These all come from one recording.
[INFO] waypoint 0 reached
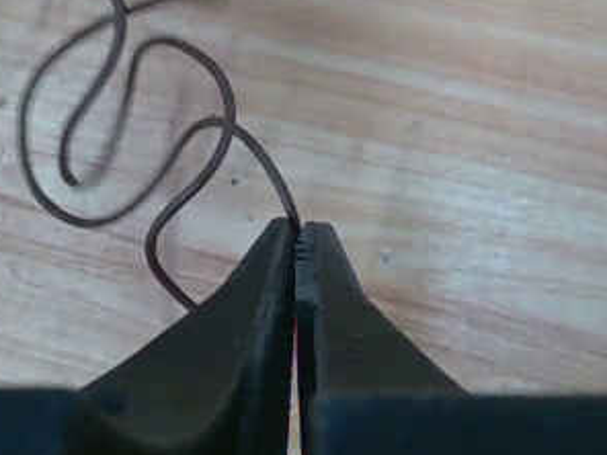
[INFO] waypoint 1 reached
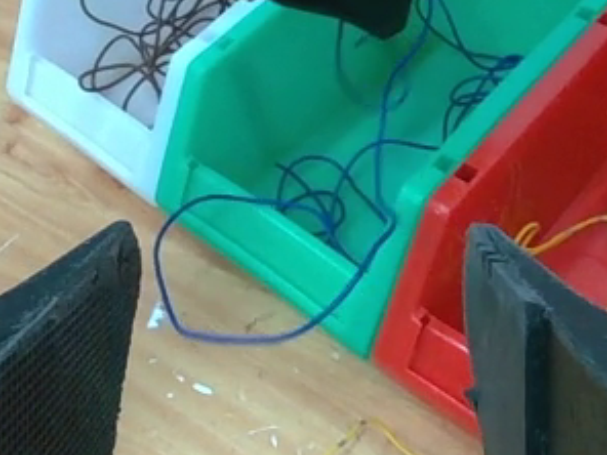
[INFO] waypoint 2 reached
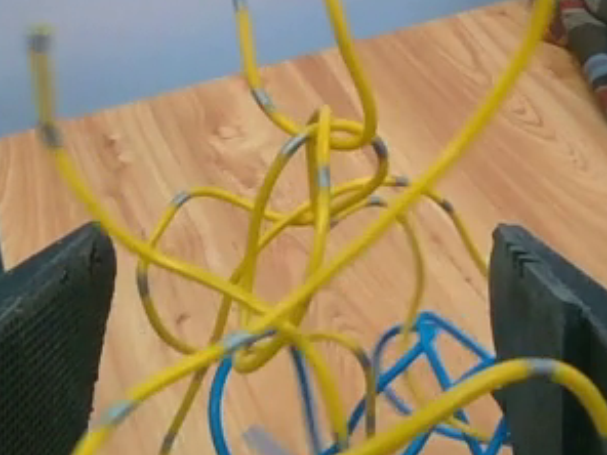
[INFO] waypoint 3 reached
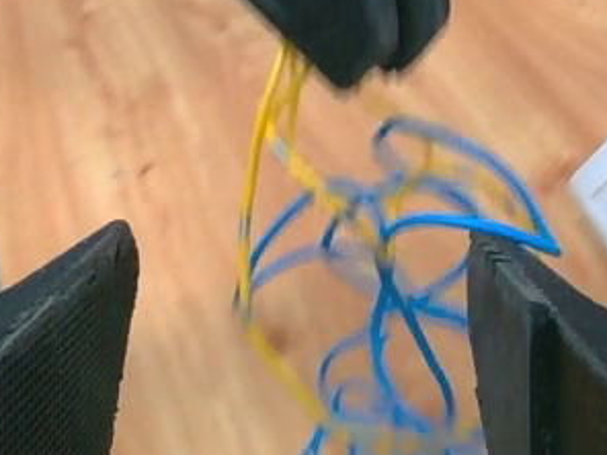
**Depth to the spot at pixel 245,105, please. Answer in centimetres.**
About 50.9 centimetres.

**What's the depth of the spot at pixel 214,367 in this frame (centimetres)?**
About 41.2 centimetres.

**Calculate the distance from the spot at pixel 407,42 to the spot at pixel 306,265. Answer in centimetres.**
About 32.1 centimetres.

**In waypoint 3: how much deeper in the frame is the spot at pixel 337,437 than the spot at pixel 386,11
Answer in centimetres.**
About 27.0 centimetres.

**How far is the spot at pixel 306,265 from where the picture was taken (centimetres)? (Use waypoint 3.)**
About 43.9 centimetres.

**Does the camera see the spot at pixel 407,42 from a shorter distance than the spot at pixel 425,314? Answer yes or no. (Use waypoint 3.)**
Yes.

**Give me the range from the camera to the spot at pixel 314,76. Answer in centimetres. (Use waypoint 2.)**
About 68.1 centimetres.

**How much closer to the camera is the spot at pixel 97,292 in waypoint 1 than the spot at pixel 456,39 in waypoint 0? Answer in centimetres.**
7.4 centimetres.

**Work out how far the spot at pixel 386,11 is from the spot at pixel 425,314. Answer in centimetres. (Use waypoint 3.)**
About 31.2 centimetres.

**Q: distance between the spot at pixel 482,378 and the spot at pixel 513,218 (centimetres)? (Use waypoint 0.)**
About 3.7 centimetres.

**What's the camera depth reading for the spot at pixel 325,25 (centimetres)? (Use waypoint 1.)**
About 38.4 centimetres.

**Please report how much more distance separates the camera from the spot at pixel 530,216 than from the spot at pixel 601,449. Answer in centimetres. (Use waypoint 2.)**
About 47.4 centimetres.

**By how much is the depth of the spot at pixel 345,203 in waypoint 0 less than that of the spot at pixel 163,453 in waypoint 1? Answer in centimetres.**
14.5 centimetres.

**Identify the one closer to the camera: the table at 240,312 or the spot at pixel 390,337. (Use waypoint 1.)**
The spot at pixel 390,337.

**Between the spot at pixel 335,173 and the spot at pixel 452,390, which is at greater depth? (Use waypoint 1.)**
The spot at pixel 335,173.

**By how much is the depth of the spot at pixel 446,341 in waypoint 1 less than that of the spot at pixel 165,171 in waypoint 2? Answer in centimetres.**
31.3 centimetres.

